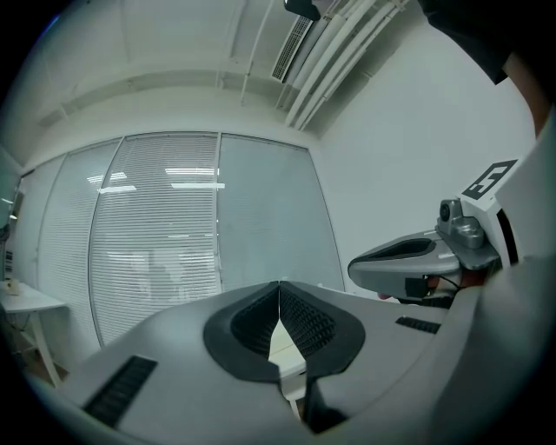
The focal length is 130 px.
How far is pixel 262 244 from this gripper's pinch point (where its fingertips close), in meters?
0.910

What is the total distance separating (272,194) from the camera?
47.47 inches

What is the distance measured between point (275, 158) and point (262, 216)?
0.749 m

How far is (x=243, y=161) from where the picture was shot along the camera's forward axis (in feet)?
3.995

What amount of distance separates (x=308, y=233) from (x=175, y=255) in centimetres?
109.1

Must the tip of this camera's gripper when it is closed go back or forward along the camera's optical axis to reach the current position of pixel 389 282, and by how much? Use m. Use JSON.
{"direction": "back", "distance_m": 0.025}

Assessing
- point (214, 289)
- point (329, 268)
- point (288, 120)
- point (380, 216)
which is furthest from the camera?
point (288, 120)

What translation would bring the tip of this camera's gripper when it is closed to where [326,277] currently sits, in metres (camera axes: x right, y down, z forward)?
(0.419, 0.489, 0.997)

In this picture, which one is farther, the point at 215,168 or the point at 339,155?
the point at 339,155

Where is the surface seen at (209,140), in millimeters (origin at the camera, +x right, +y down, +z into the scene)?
(-724, -815, 1143)

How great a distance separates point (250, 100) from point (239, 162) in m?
1.471

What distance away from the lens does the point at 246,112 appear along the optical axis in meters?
1.511

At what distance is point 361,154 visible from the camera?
119.0 cm

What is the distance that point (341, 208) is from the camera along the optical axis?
4.502ft

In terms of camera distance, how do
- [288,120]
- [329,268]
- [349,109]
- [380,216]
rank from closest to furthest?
[380,216]
[329,268]
[349,109]
[288,120]

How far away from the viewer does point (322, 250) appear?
3.948ft

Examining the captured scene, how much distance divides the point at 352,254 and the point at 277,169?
3.783 ft

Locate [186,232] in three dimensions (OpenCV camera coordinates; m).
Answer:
(-0.648, 0.095, 0.794)

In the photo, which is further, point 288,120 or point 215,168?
point 288,120

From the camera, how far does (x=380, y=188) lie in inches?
39.85

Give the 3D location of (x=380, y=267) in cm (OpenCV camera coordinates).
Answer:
(8.9, 4.3, 9.5)

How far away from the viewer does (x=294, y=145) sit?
1.605 meters

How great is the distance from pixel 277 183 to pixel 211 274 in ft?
3.212

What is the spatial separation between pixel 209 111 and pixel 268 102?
1.108m

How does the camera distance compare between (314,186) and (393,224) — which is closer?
(393,224)

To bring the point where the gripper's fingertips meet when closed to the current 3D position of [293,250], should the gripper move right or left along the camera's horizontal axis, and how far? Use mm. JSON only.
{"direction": "right", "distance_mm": 106}

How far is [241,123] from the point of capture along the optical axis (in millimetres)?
1385
